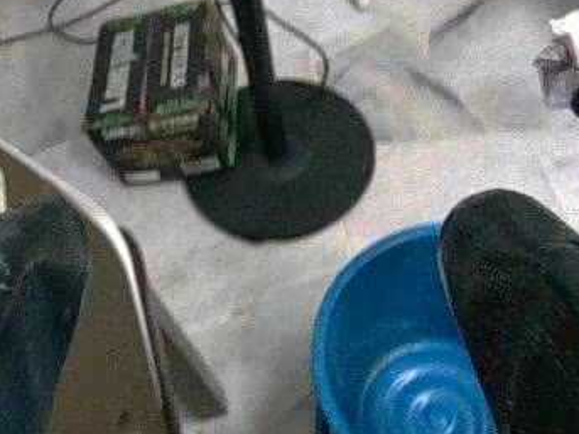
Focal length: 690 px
The distance of the bucket at (417, 379) from the spot at pixel (227, 179) is about 0.38 m.
The distance from the camera to the bucket at (417, 379) is 0.86 m.
As far as I can tell, the spot at pixel (157, 168) is 0.99 m from the camera.
Along the camera's viewing axis, the spot at pixel (389, 164) is 1.00 m out.
Measured point to point, the spot at pixel (324, 252) and the spot at pixel (404, 338) are 0.16 m apart.
From the viewpoint of this photo, the spot at pixel (36, 85) is 1.13 m away.
In camera coordinates, the spot at pixel (227, 179) has a depth of 1.00 m.
